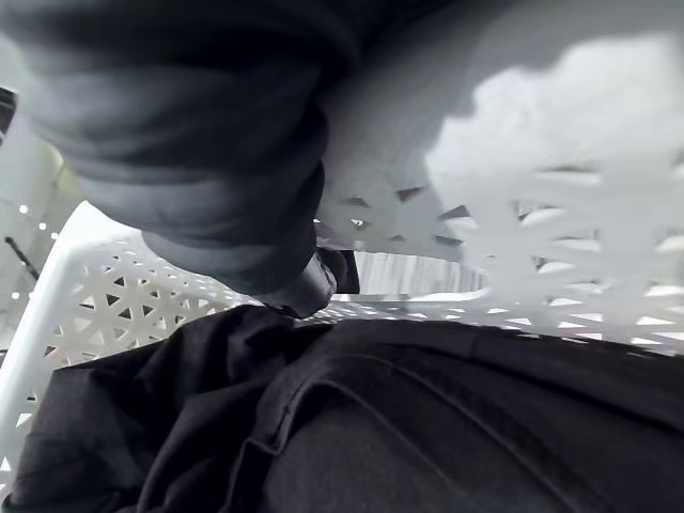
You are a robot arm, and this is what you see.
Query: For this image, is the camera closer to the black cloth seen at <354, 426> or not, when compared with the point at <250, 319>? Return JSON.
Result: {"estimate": true}
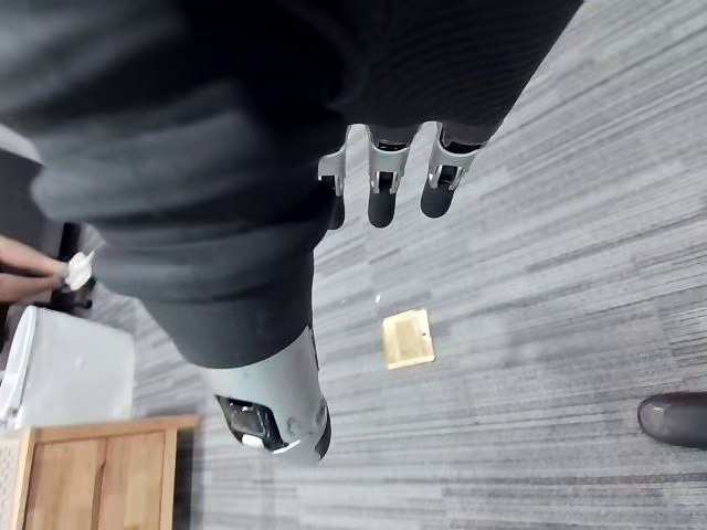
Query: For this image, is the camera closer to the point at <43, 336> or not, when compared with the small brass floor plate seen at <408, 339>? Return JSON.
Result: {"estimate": false}
